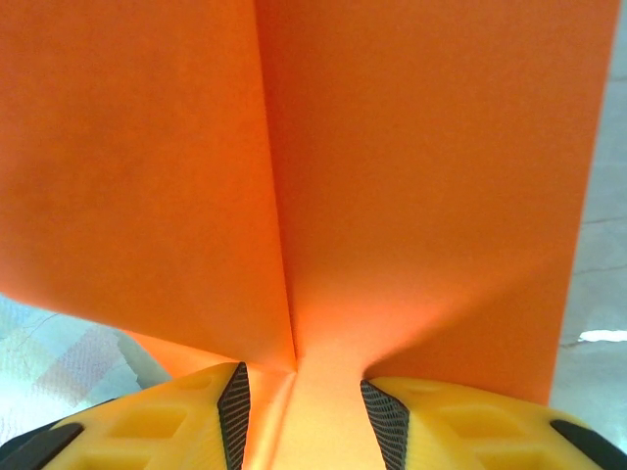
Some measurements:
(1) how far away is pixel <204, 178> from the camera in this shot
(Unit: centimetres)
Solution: About 7.4 centimetres
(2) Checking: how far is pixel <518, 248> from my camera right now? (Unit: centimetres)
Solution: About 6.6 centimetres
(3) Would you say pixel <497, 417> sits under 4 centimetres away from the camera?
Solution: No
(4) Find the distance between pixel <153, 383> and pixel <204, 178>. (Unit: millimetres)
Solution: About 71 millimetres
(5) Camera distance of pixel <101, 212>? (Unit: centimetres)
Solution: About 8.4 centimetres
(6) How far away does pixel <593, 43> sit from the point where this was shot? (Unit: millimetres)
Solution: About 52 millimetres
